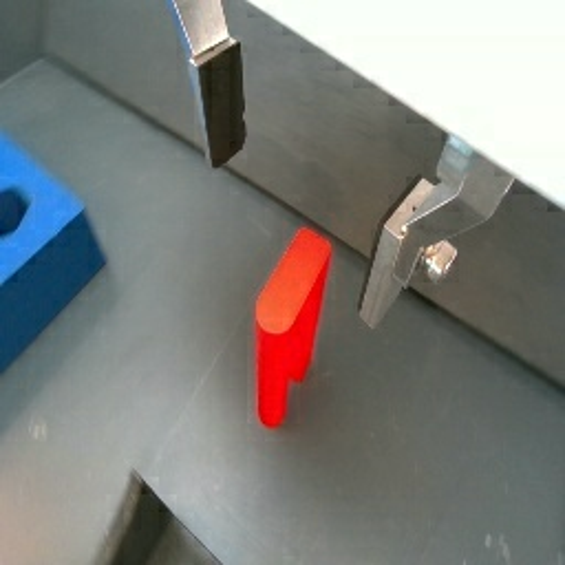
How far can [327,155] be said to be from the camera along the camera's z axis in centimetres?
30.6

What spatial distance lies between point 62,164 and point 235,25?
0.673ft

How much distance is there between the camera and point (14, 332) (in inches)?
9.72

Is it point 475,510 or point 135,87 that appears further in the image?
point 135,87

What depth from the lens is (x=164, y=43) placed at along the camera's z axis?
364 millimetres

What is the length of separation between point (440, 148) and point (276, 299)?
0.185 m

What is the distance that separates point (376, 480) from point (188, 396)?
0.136 m

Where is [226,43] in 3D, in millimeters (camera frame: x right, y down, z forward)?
(-19, -69, 131)

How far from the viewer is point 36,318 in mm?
258

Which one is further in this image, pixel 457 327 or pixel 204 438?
pixel 457 327

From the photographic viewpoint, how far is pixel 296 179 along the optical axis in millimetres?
319

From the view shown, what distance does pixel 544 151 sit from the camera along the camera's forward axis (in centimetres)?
6.0

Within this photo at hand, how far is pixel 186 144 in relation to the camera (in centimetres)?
37.2

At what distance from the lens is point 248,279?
0.296 metres

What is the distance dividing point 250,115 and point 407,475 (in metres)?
0.266

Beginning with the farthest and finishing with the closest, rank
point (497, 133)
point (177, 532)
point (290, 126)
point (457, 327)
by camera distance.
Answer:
point (290, 126)
point (457, 327)
point (177, 532)
point (497, 133)

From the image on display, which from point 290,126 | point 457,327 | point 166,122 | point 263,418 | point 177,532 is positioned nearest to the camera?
point 177,532

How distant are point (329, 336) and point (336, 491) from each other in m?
0.086

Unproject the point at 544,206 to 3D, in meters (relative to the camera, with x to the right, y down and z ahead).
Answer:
(0.193, -0.041, 0.245)

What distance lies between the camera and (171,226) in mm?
319

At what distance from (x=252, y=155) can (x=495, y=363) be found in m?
0.249

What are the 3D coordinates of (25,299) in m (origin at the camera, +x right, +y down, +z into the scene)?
(-0.180, 0.009, 0.245)

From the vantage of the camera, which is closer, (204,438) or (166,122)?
(204,438)
